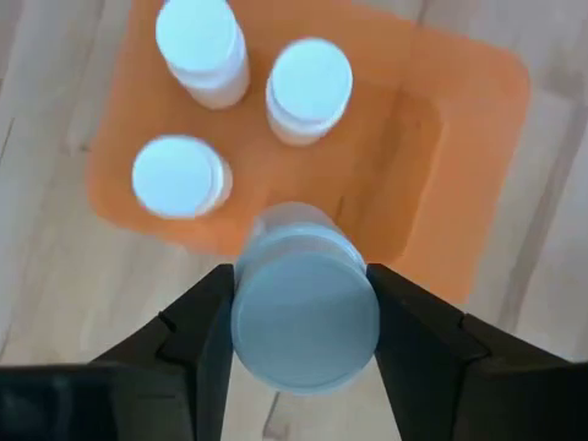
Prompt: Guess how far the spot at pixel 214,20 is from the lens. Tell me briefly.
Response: Estimated at 16.9 cm.

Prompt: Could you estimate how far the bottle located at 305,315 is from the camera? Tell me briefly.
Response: Maybe 9.1 cm.

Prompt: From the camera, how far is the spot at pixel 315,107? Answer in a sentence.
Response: I'd estimate 17.4 cm.

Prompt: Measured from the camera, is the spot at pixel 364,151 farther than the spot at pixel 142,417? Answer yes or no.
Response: yes

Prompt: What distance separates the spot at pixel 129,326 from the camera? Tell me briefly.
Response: Around 24.7 cm.

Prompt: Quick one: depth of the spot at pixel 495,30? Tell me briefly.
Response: 24.8 cm or so.

